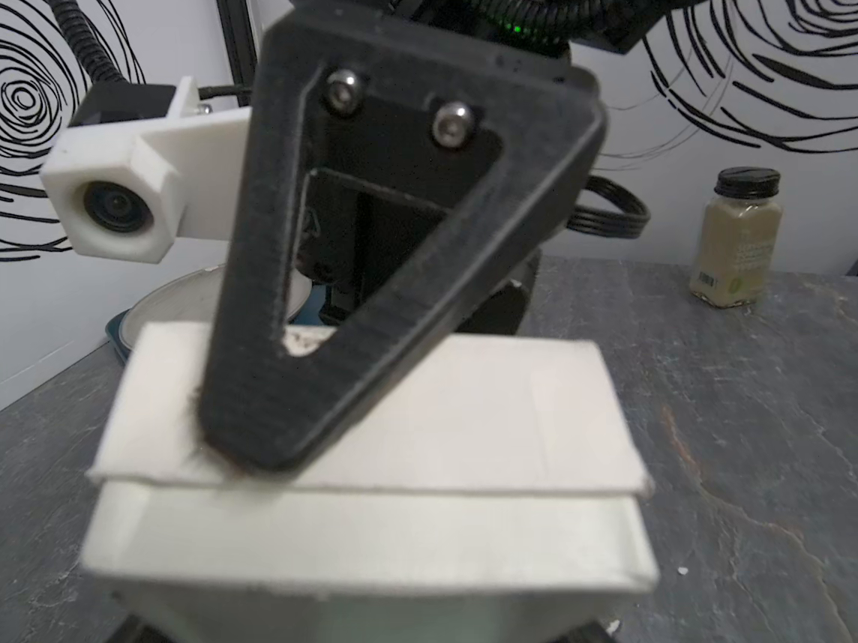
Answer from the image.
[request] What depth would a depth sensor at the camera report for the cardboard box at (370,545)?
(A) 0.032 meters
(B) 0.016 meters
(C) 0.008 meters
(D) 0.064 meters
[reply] D
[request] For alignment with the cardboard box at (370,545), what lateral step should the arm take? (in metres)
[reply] 0.001 meters right
